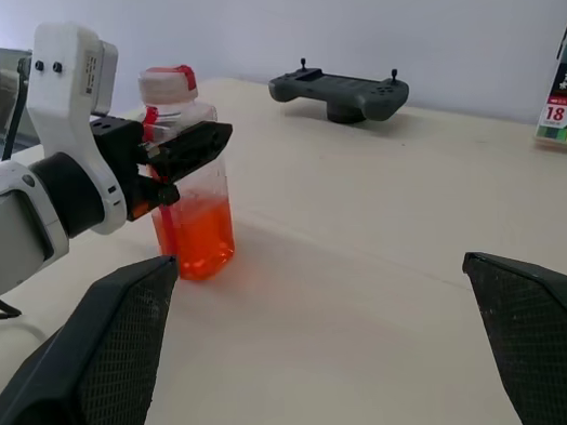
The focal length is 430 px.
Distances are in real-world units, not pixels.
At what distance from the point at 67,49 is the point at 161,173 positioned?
0.089 meters

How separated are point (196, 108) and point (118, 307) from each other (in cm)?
26.3

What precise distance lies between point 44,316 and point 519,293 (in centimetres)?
34.1

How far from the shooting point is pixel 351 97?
59.7cm

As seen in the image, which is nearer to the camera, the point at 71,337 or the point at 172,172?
the point at 71,337

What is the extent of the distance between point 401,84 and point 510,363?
571mm

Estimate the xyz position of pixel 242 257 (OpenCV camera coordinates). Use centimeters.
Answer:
(-3.5, 4.0, 37.4)

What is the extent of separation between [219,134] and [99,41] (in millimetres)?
99

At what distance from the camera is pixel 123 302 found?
0.231 ft

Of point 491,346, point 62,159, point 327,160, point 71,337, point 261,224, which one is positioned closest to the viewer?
point 71,337

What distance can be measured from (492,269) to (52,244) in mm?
233

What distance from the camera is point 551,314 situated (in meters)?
0.072

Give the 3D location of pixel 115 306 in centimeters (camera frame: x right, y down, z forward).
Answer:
(-2.7, 1.5, 6.9)

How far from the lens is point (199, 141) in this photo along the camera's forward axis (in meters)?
0.295

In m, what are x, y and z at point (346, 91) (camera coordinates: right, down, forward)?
(0.089, -0.170, 0.608)

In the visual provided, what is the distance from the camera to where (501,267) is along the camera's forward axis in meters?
0.089

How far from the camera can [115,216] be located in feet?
0.888

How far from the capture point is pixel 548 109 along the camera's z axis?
52.1cm

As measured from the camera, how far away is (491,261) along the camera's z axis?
95 millimetres

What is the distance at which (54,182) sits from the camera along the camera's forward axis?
24.4cm

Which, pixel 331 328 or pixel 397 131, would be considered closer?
pixel 331 328

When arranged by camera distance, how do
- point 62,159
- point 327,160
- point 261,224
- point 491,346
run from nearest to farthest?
1. point 491,346
2. point 62,159
3. point 261,224
4. point 327,160

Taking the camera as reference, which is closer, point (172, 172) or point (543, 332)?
point (543, 332)
